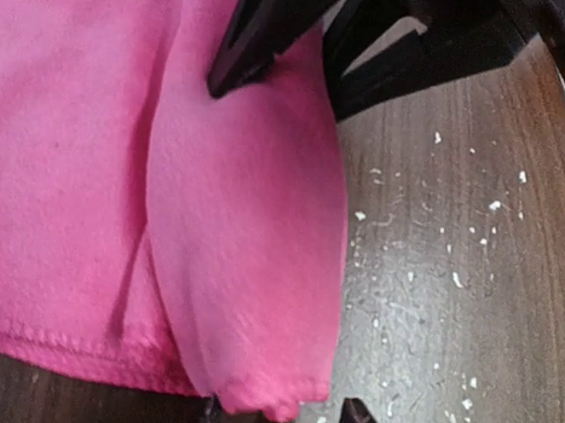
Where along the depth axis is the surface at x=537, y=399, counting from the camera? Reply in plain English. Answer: From the look of it, the surface at x=537, y=399 is 131 millimeters from the camera.
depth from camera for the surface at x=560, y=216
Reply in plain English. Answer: Along the camera's viewing axis, the surface at x=560, y=216 is 179 millimeters out.
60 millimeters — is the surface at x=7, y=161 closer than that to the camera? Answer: no
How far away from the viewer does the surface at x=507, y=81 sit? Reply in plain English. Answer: The depth at the surface at x=507, y=81 is 220 millimeters.
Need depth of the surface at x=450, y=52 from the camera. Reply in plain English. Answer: The camera's distance to the surface at x=450, y=52 comes out to 99 millimeters.
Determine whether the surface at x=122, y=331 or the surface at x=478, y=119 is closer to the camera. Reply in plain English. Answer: Comparing the surface at x=122, y=331 and the surface at x=478, y=119, the smaller distance from the camera belongs to the surface at x=122, y=331.
